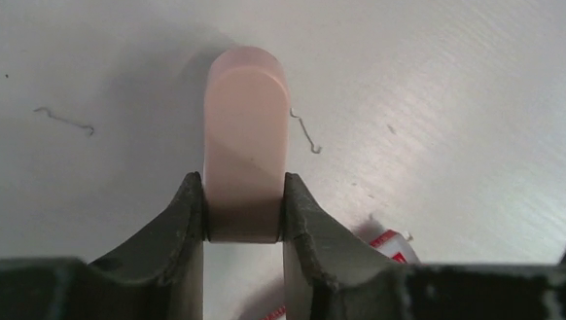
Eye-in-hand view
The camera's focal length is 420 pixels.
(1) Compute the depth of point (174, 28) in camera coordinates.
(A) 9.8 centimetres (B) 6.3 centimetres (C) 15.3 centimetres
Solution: (C) 15.3 centimetres
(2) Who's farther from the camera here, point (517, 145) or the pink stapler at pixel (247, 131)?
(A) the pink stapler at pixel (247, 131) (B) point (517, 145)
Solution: (B) point (517, 145)
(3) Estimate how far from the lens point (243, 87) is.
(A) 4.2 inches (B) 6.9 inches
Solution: (A) 4.2 inches
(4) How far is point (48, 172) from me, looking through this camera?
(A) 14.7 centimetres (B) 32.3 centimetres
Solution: (A) 14.7 centimetres
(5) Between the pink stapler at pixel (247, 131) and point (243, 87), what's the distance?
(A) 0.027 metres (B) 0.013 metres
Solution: (B) 0.013 metres
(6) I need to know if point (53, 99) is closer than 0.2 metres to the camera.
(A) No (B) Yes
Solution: (B) Yes
